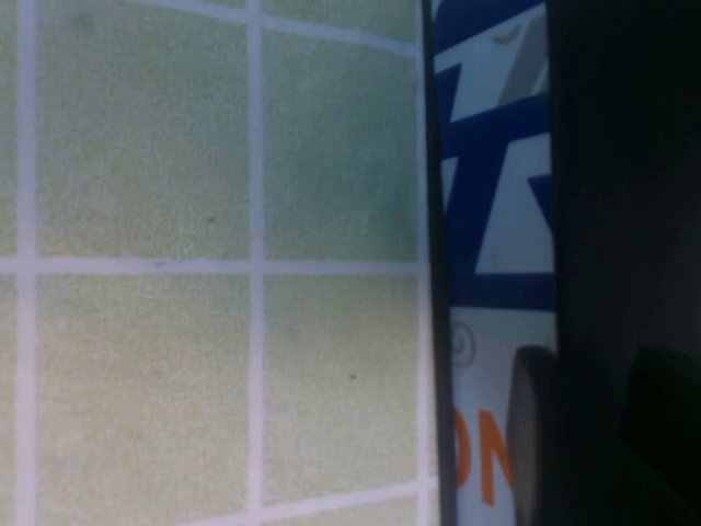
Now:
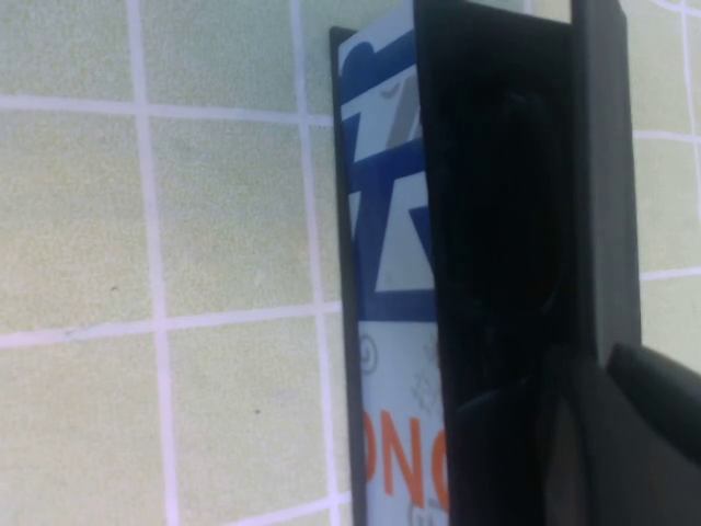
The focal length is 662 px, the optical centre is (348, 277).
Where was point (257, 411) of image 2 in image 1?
[352, 376]
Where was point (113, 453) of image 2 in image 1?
[197, 407]
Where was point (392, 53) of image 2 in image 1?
out of view
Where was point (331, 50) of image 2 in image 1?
out of view
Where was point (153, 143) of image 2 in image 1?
[264, 58]
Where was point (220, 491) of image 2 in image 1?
[307, 462]
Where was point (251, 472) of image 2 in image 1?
[341, 444]
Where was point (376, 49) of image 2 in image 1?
out of view
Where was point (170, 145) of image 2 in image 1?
[281, 63]
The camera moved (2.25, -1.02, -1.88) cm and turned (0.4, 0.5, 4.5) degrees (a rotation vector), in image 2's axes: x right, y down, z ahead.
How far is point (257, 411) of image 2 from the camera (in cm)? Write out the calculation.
Match in image 1: (352, 376)
Lens distortion: small
Without the rotation = (352, 376) rotated by (-0.4, -0.5, -4.5) degrees = (354, 380)
Parallax in x = 354 − 257 = 97 px
Pixels from centre = 354 − 348 = 6 px
Depth = (focal length × move right − pixels from centre × move ahead) ÷ parallax = (662 × 2.25 − 6 × (-1.88)) ÷ 97 = (1489.5 − (-11.28)) ÷ 97 = 1500.78 ÷ 97 = 15.5 cm
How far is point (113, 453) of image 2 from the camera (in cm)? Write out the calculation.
Match in image 1: (197, 407)
Lens distortion: small
Without the rotation = (197, 407) rotated by (-0.4, -0.5, -4.5) degrees = (202, 424)
Parallax in x = 202 − 113 = 89 px
Pixels from centre = 202 − 348 = -146 px
Depth = (focal length × move right − pixels from centre × move ahead) ÷ parallax = (662 × 2.25 − (-146) × (-1.88)) ÷ 89 = (1489.5 − 274.48) ÷ 89 = 1215.02 ÷ 89 = 13.7 cm
